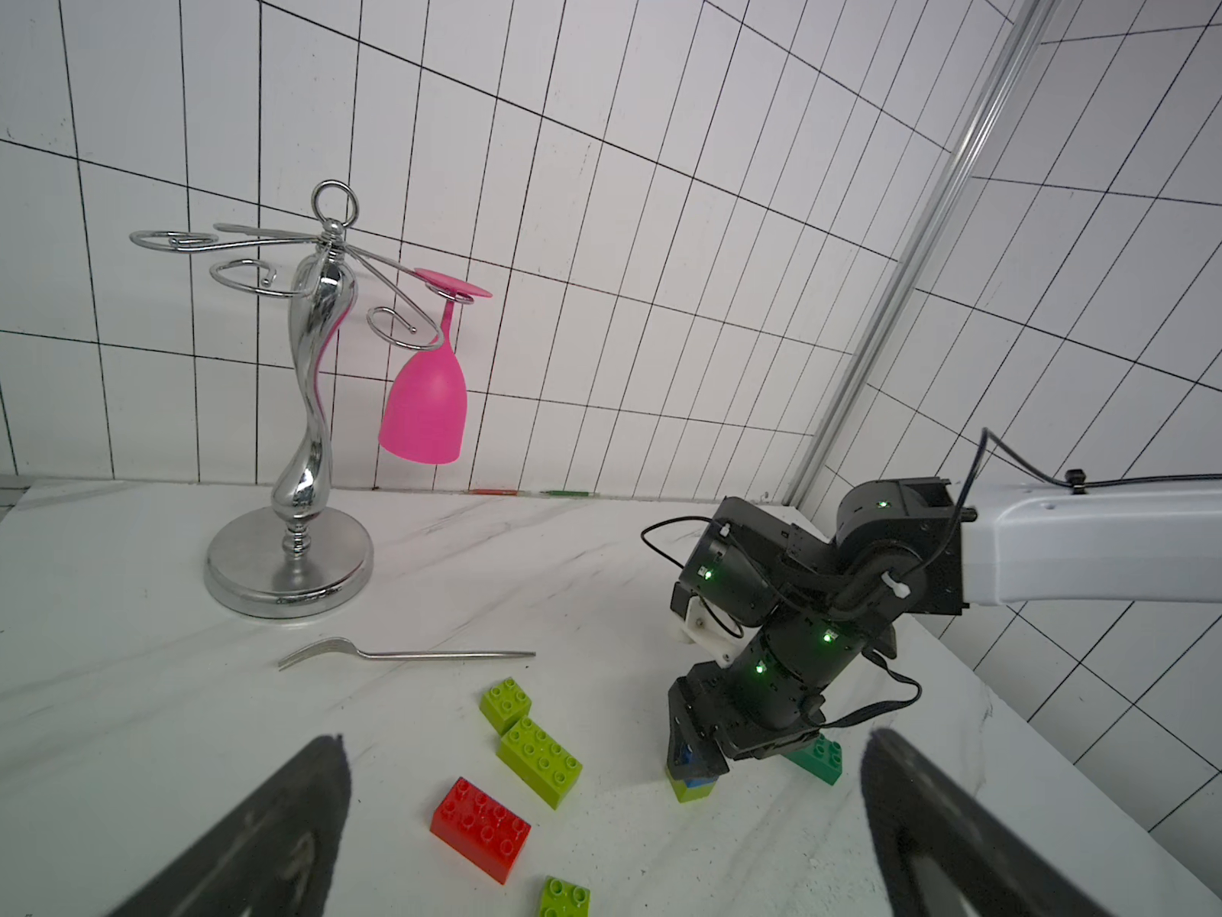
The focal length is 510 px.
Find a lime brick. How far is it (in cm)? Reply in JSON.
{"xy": [533, 753], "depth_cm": 40.9}
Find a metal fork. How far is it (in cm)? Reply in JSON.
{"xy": [334, 644], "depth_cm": 45.3}
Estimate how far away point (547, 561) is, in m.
0.642
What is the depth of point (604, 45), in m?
0.556
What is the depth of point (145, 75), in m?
0.443
